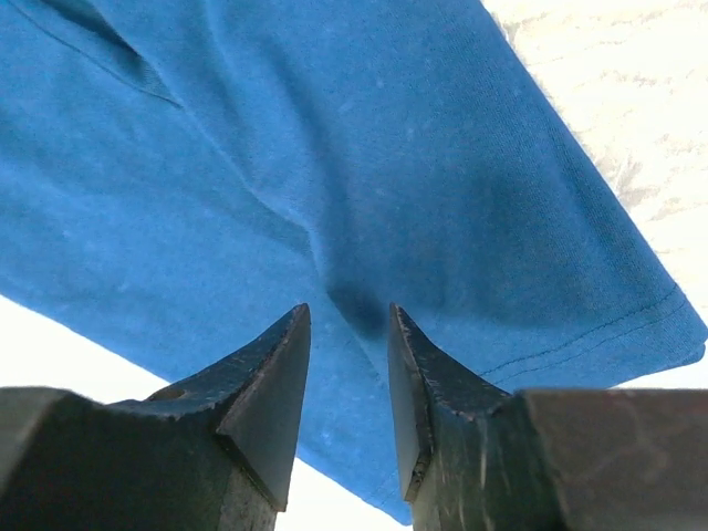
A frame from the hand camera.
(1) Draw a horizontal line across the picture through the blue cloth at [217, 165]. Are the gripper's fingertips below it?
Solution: Yes
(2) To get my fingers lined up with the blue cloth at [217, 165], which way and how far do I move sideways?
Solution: Left by 0.045 meters
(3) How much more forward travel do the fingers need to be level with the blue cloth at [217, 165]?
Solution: Approximately 0.040 meters
